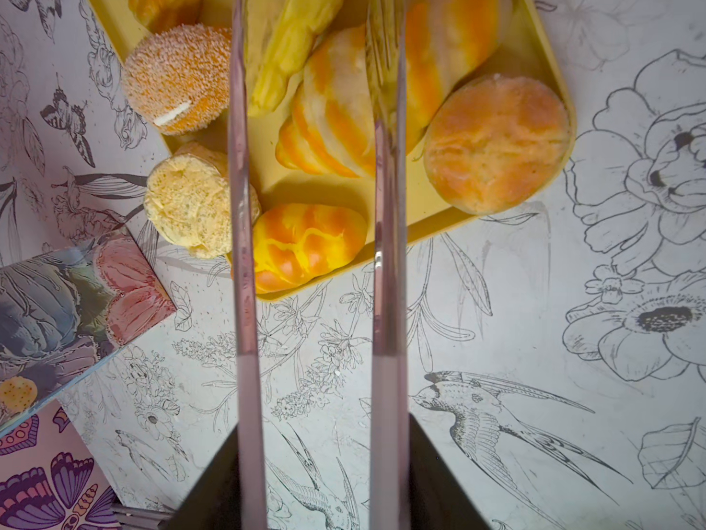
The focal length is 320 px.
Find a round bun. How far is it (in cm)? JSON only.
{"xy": [497, 138], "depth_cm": 15.6}
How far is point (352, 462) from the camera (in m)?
0.338
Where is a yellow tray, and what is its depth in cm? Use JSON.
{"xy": [523, 56], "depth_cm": 17.0}
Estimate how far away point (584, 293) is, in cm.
19.7
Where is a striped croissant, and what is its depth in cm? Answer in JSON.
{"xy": [456, 27], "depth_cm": 15.8}
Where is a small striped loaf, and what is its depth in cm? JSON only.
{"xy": [308, 238], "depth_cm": 23.0}
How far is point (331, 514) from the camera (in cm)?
38.3
